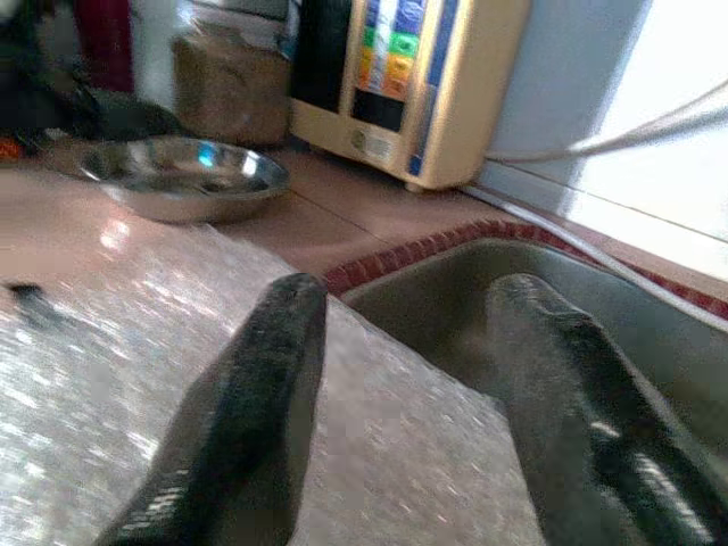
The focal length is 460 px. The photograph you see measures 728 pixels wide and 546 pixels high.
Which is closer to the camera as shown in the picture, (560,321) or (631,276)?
(560,321)

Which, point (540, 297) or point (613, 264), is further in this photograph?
point (613, 264)

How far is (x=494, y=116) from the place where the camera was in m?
0.528

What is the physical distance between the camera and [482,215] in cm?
49.5

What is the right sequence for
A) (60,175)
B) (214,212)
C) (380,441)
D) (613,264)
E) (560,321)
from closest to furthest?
(560,321)
(380,441)
(214,212)
(60,175)
(613,264)

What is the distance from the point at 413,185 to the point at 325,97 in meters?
0.144

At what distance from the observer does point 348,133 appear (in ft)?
1.664

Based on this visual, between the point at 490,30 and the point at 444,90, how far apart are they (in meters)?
0.072

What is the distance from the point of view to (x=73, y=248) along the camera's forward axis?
286 mm

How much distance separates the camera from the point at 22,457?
0.460ft

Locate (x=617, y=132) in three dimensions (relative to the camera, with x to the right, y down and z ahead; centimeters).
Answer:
(27.0, -14.5, 48.2)

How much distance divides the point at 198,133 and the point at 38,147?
15.4 centimetres

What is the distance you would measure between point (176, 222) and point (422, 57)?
27.4cm

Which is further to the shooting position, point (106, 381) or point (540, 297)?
point (106, 381)

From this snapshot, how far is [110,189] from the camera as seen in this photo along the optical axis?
1.056 ft

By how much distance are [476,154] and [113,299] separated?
1.386ft

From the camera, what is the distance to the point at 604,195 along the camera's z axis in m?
0.506

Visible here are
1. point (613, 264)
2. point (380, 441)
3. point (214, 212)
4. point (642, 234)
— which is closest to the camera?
point (380, 441)

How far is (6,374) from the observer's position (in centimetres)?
16.5

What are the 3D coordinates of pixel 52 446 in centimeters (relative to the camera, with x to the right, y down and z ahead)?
(-9.9, 5.7, 14.4)

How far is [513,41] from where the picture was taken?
481mm

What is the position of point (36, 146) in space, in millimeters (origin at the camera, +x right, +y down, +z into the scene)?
(-306, -114, 423)

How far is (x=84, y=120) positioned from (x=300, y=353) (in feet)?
1.652
